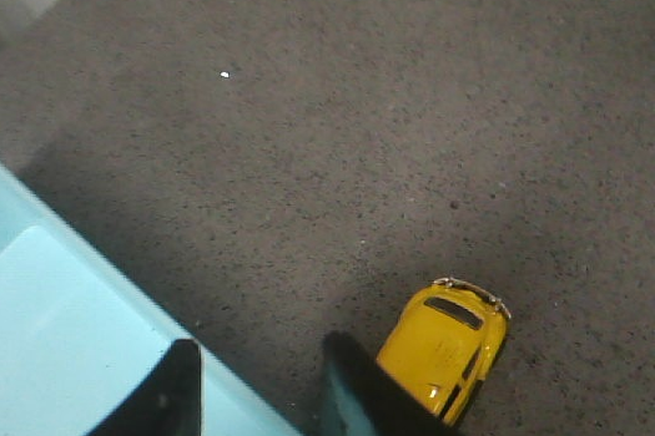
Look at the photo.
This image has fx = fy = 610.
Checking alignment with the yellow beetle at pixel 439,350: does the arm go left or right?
right
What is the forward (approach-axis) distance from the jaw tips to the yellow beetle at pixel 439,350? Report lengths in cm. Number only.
13.2
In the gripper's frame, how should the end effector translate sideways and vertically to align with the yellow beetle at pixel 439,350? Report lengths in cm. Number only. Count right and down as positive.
[8.1, 6.7]
